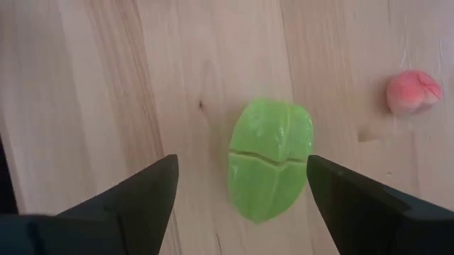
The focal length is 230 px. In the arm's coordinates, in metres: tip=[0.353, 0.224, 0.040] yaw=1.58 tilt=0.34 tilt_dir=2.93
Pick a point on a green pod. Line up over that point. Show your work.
Green pod: at (273, 133)
Where the gripper would land: (243, 157)
Offset right in the picture ≈ 0.016 m
Offset up in the picture ≈ 0.014 m
Picture right, in the arm's axes = (cos(yaw), sin(yaw)) = (cos(1.58), sin(1.58)) = (-0.009, 1.000)
Picture up, in the arm's axes = (-sin(yaw), cos(yaw)) = (-1.000, -0.009)
Move = offset right × picture right + offset up × picture up = 0.016 × (-0.009, 1.000) + 0.014 × (-1.000, -0.009) = (-0.014, 0.016) m
Target = tip + move = (0.353, 0.224) + (-0.014, 0.016) = (0.339, 0.240) m
Length of the move = √((-0.014)² + 0.016²) = 0.021 m
Lined up to begin with (within 0.02 m)? 0.021 ≥ 0.02, so no
